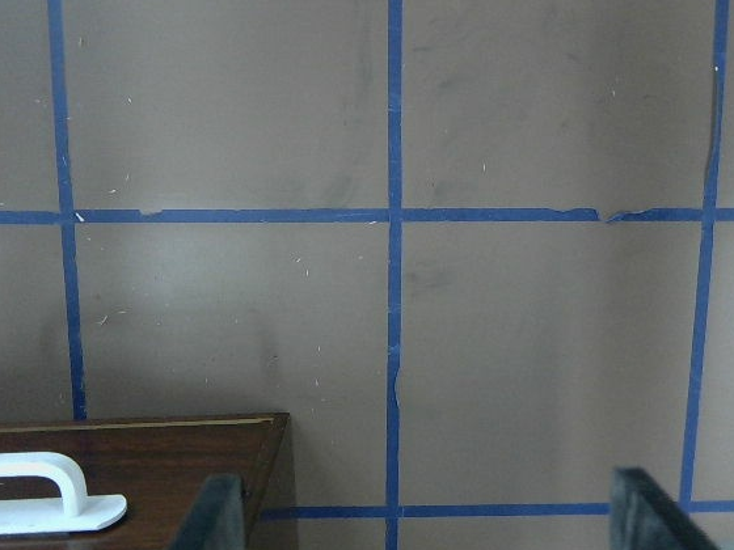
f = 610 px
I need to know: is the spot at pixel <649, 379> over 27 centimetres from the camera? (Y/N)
Y
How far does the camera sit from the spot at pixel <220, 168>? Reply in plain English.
The camera is 44.7 centimetres from the spot at pixel <220, 168>.
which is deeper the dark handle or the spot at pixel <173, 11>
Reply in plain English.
This image doesn't seem to have a dark handle in it.
